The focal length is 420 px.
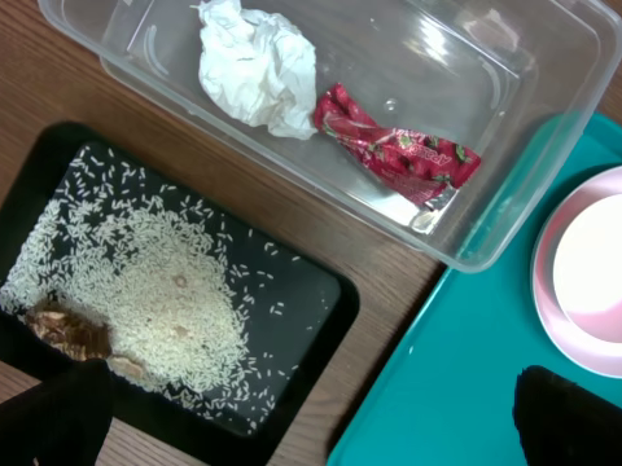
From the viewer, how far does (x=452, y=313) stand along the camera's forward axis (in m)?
0.368

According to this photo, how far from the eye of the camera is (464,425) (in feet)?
1.244

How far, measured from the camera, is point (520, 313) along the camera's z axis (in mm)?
372

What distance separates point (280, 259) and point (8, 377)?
0.827ft

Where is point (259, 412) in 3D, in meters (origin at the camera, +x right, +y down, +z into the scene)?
(-0.045, 0.158, 0.370)

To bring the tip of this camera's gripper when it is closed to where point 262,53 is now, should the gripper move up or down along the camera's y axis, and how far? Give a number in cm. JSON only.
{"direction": "up", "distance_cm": 16.5}

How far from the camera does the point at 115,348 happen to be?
0.356 meters

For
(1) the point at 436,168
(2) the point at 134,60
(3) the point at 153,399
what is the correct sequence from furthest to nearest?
1. (3) the point at 153,399
2. (2) the point at 134,60
3. (1) the point at 436,168

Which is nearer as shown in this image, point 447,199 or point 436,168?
point 436,168

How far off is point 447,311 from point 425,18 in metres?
0.248

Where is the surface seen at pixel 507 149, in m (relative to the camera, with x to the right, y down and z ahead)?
(0.167, -0.071, 0.354)

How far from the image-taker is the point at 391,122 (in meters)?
0.351

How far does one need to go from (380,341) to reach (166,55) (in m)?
0.299

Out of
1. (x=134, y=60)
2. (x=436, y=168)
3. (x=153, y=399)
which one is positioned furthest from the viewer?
(x=153, y=399)

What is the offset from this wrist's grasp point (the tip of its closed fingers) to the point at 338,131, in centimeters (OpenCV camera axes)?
(2.1, -11.2, 22.8)

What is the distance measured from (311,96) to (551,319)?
279 mm

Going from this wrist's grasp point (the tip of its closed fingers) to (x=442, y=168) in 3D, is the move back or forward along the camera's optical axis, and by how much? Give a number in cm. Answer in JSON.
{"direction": "forward", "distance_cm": 20.0}

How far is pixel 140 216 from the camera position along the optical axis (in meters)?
0.348

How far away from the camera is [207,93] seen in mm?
311

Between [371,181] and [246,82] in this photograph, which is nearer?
[246,82]

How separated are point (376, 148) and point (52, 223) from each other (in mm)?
268

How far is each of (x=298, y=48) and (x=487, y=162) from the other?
0.602 ft

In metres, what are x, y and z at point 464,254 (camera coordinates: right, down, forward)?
(0.128, 0.018, 0.350)

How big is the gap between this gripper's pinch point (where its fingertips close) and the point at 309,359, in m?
0.282

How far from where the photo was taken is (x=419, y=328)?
366 millimetres

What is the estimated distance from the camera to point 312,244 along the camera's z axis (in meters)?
0.360
